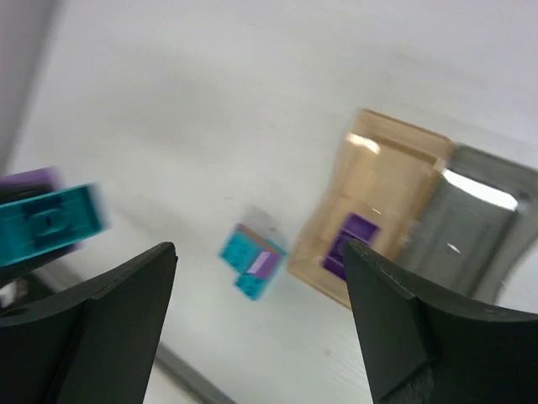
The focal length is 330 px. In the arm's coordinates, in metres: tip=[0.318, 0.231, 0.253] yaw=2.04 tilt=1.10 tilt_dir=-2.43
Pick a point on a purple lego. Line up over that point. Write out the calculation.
Purple lego: pixel (356, 227)
Where the gripper would land: (356, 254)
Error right in the image ~ 0.008 m
Error up in the image ~ 0.025 m
Image right, in the arm's axes = (cos(yaw), sin(yaw)) = (cos(2.04), sin(2.04)) = (-0.452, 0.892)
Image up, in the arm's axes = (-sin(yaw), cos(yaw)) = (-0.892, -0.452)
Move = error right * image right + error up * image up = 0.008 * (-0.452, 0.892) + 0.025 * (-0.892, -0.452) = (-0.026, -0.004) m
New position = tip + move = (0.318, 0.231) + (-0.026, -0.004) = (0.292, 0.227) m
Distance to move = sqrt((-0.026)**2 + (-0.004)**2) = 0.026 m
Already lined up (within 0.02 m)? 0.026 >= 0.02, so no
